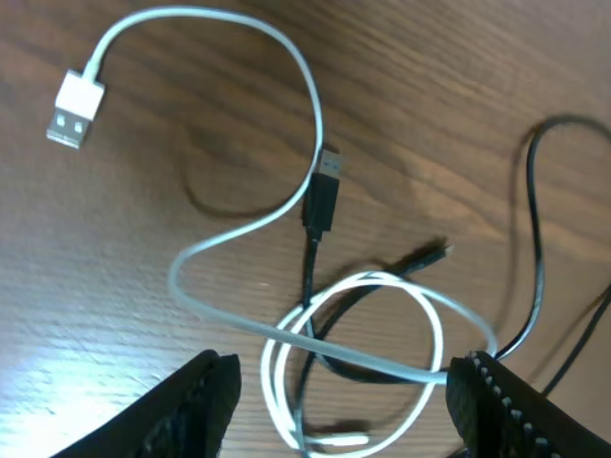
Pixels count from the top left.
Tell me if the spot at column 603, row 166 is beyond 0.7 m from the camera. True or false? False.
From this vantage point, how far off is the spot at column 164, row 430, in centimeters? 7.1 cm or so.
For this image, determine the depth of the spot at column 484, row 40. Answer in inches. About 9.5 in.
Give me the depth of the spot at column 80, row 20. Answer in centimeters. The depth is 17.3 cm.
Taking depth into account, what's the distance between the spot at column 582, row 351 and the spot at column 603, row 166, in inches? About 5.6 in apart.
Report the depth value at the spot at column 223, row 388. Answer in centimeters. Around 9.7 cm.
